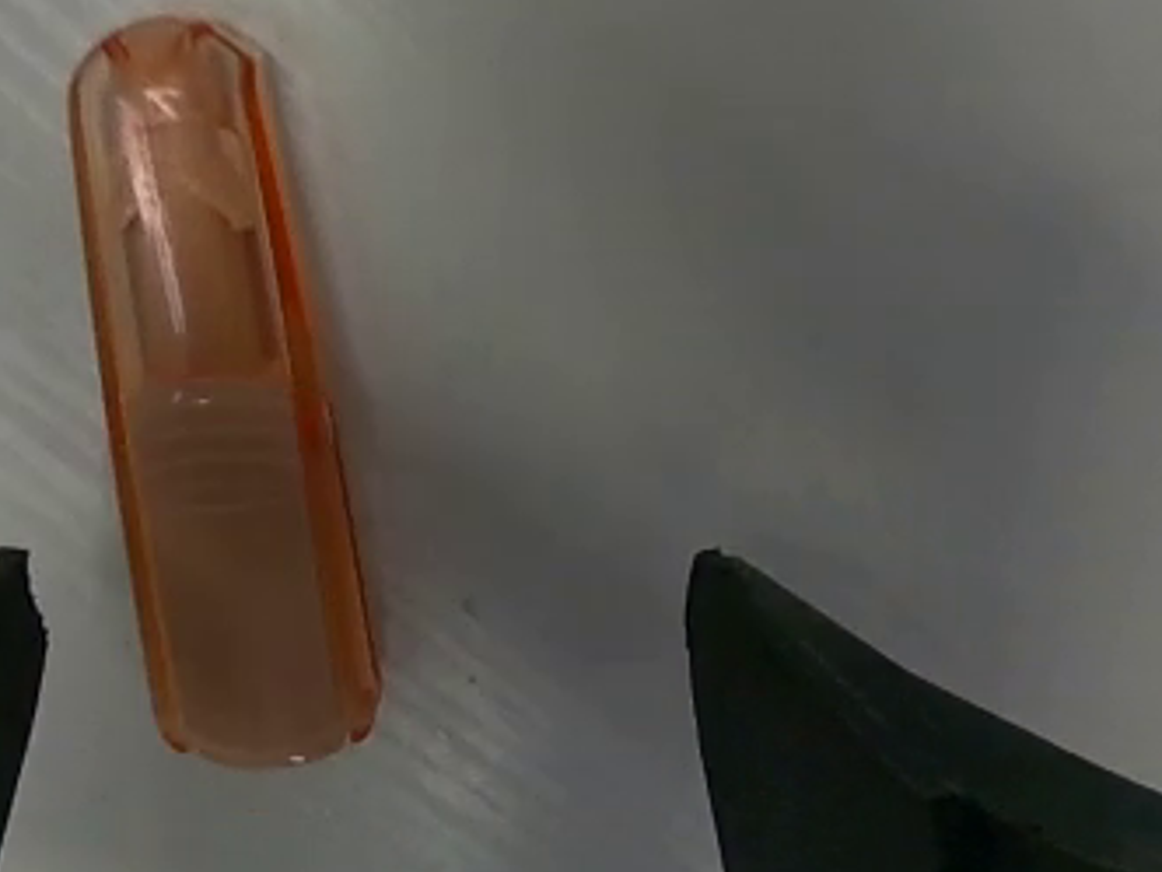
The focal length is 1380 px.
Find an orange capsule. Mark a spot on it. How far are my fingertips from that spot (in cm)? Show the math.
Where the fingertips would meet: pixel (357, 583), depth ≈ 14.9 cm
Orange capsule: pixel (222, 425), depth ≈ 14.9 cm
Forward = object depth - fingertip depth = 14.9 - 14.9 = 0.0 cm
Right of the fingertips ≈ -1.5 cm
Down from the fingertips ≈ -1.7 cm
Total distance = √(forward² + right² + down²) = √(0.0² + (-1.5)² + (-1.7)²) = 2.3 cm
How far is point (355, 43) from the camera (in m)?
0.15
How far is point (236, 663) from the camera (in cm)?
15.9
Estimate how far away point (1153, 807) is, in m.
0.08
